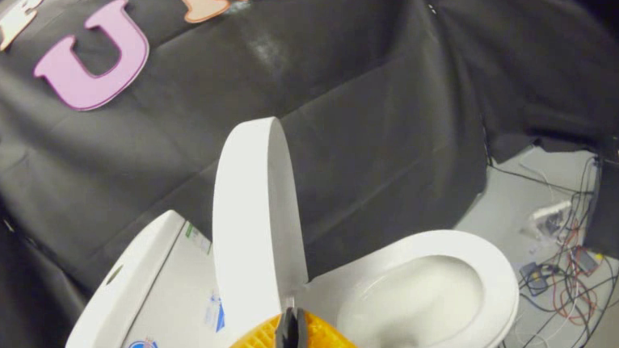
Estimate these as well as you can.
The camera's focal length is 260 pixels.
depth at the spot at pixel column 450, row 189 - 34.5 in
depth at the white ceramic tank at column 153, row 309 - 9.9 in
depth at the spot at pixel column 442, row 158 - 33.2 in
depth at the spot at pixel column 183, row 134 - 22.2 in
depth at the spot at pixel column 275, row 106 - 24.7 in
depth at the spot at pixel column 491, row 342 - 8.5 in
